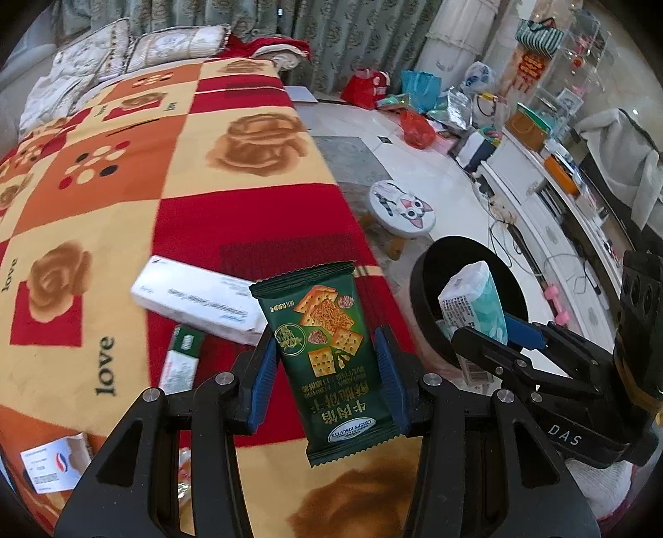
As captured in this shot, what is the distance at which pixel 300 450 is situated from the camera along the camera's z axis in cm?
15.7

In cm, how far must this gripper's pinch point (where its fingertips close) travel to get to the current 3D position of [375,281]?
13.7

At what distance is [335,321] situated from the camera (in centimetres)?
11.2

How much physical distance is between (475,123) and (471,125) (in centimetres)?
3.6

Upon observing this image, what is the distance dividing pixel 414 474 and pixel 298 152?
1.373 ft

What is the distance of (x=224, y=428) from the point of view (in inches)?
2.25

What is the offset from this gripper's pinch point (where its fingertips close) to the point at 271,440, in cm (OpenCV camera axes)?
(-4.2, 9.2, 2.7)

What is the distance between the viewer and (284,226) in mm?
268

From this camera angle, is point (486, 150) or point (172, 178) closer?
point (172, 178)

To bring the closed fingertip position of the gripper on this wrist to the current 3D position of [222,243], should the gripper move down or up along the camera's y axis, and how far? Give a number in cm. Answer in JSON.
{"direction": "up", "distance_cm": 6.2}

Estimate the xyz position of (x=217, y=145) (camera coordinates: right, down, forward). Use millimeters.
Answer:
(-168, -191, 328)

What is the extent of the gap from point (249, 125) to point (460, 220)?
1180 mm

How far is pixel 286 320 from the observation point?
10.9 cm

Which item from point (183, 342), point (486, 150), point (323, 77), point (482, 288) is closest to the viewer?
point (482, 288)

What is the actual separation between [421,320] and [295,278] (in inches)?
8.35

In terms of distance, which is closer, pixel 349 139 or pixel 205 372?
pixel 205 372

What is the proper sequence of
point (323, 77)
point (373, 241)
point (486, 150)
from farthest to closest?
1. point (323, 77)
2. point (486, 150)
3. point (373, 241)

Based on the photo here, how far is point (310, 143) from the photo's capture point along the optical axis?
1.223 feet

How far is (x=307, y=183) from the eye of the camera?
315 mm

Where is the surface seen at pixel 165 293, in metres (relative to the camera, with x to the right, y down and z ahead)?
(-0.130, 0.018, 0.174)

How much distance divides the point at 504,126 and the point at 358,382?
1.800m

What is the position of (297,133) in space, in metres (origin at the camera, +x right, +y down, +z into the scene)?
(-0.051, -0.230, 0.381)

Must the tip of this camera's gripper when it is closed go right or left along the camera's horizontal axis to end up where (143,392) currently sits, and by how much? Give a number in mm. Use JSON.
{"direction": "left", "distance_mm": 63}

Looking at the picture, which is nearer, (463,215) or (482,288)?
(482,288)

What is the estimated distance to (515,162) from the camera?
1173 mm

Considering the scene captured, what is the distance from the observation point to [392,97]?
1.663 meters

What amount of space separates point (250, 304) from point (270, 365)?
106 millimetres
